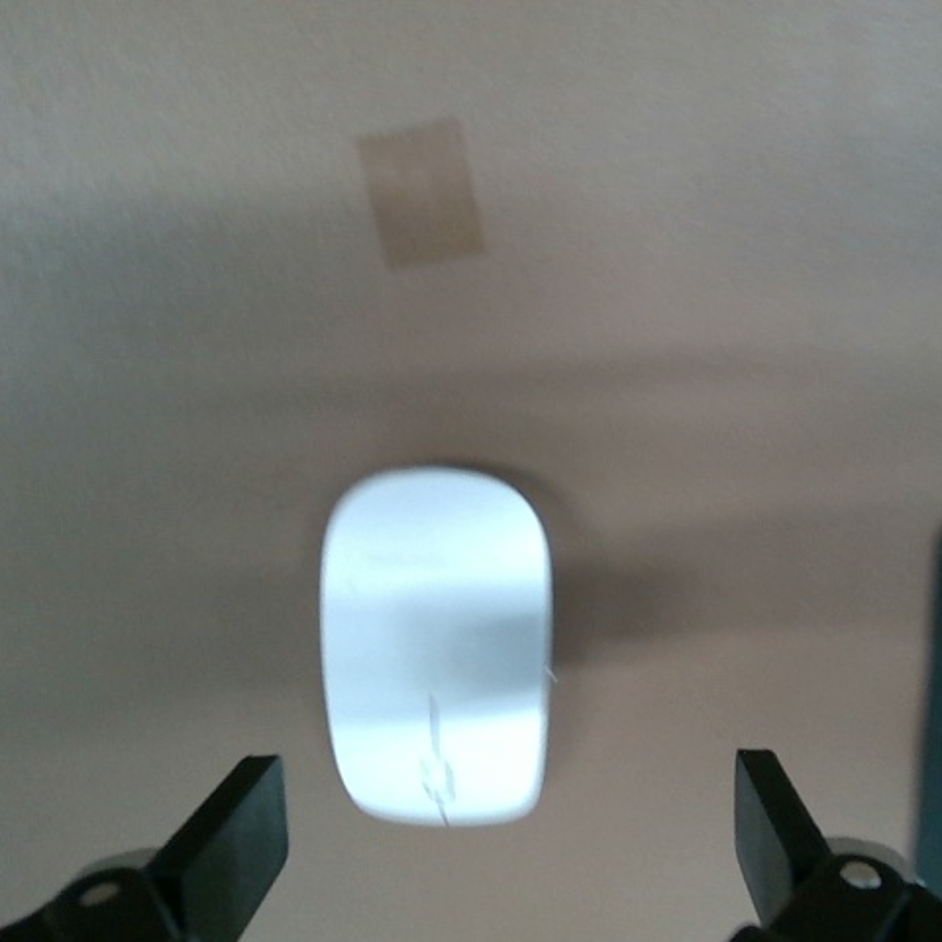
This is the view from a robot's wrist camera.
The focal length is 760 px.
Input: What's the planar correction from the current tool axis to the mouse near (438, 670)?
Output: It needs 2.3 centimetres to the left and 0.8 centimetres up.
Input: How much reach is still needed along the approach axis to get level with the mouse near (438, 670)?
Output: About 4.0 centimetres along the axis.
